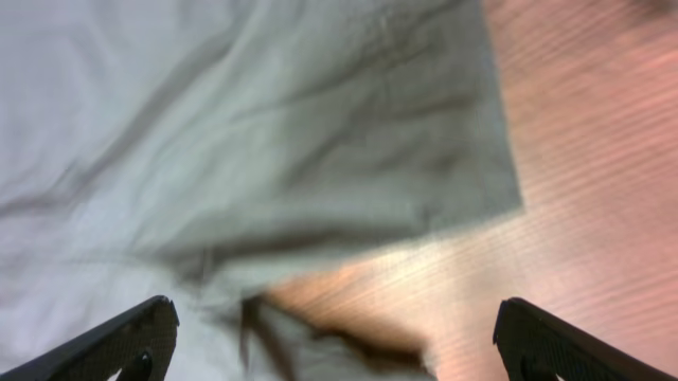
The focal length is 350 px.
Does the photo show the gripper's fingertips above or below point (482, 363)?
above
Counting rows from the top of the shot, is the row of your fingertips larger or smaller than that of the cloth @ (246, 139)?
larger
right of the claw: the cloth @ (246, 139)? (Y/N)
N
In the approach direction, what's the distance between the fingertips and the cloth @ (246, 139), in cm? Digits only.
14.8
